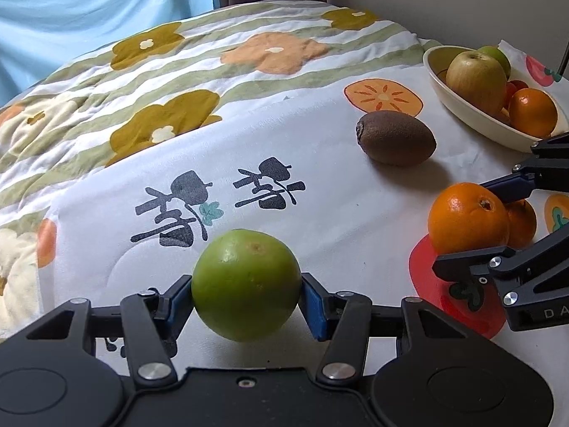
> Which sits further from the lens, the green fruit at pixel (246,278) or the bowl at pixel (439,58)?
the bowl
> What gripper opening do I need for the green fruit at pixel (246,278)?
4.5cm
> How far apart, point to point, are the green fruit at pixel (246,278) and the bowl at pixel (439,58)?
36.4cm
